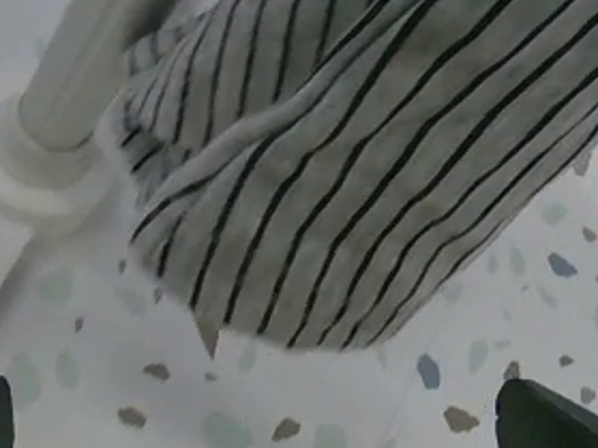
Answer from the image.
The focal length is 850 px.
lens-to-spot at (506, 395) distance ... 148 millimeters
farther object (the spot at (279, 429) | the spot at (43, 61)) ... the spot at (279, 429)
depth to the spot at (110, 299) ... 311 millimeters
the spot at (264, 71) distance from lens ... 139 millimeters
